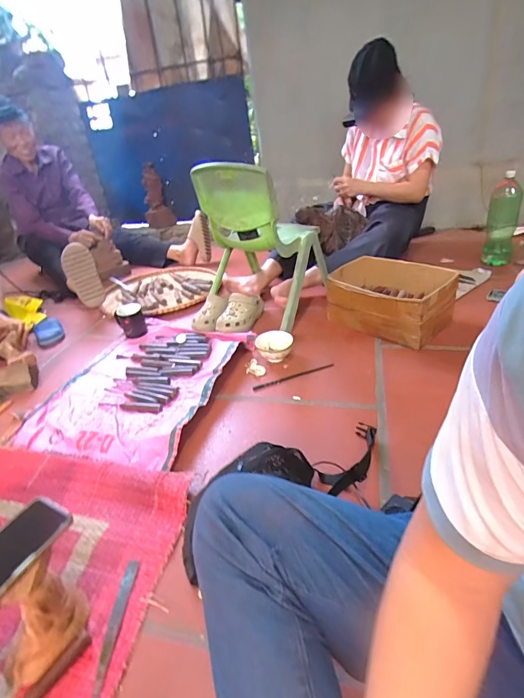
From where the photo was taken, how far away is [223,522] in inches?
15.80

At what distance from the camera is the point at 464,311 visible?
1.207 meters

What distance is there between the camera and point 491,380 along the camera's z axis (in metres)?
0.186

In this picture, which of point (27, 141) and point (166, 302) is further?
point (27, 141)

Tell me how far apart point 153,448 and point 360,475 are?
426 millimetres

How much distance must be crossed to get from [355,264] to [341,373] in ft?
1.423

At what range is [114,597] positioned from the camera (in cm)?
58.1

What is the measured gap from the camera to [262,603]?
359 mm

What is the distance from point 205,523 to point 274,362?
0.689m

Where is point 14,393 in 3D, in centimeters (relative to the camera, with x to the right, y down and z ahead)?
(-69.8, 12.4, 106.6)

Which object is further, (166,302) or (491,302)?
(166,302)

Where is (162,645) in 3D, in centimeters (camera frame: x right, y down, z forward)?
(-13.8, 41.0, 52.3)

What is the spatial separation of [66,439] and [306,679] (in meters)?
0.739

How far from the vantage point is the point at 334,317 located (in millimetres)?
1197

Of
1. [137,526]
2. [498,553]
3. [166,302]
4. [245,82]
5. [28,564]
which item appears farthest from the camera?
[245,82]

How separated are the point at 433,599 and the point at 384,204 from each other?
147.7cm

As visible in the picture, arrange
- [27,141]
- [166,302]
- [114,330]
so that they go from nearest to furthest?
[114,330]
[166,302]
[27,141]

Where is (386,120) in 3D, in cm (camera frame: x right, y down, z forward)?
(51.7, -95.2, 157.2)

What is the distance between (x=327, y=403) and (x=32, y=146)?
5.847ft

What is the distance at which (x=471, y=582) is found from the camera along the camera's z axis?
0.888 feet

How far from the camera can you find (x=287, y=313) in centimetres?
119.4

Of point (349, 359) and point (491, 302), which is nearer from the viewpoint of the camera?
point (349, 359)

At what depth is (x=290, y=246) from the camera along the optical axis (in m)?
1.165
